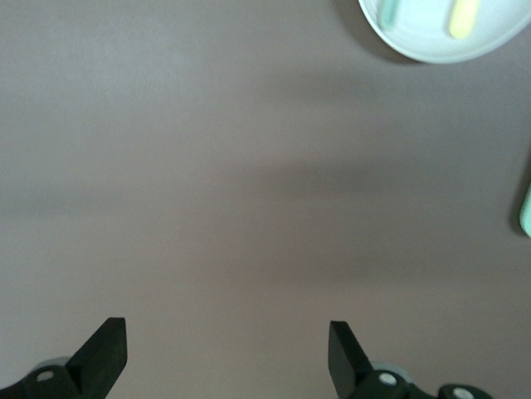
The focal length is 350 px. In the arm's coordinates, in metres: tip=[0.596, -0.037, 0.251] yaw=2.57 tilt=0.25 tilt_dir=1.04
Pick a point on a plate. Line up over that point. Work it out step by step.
Plate: at (419, 35)
Spot straight below the gripper: (237, 189)
Gap right in the picture ≈ 0.192 m
Gap up in the picture ≈ 0.162 m
Picture right, in the arm's axes = (cos(yaw), sin(yaw)) = (cos(2.57), sin(2.57)) = (-0.841, 0.541)
Picture up, in the arm's axes = (-sin(yaw), cos(yaw)) = (-0.541, -0.841)
Move = gap right × picture right + gap up × picture up = 0.192 × (-0.841, 0.541) + 0.162 × (-0.541, -0.841) = (-0.249, -0.032) m
New position = tip + move = (0.596, -0.037) + (-0.249, -0.032) = (0.347, -0.069) m
Distance to move = √((-0.249)² + (-0.032)²) = 0.251 m
Lined up before moving (within 0.02 m)? 0.251 ≥ 0.02, so no
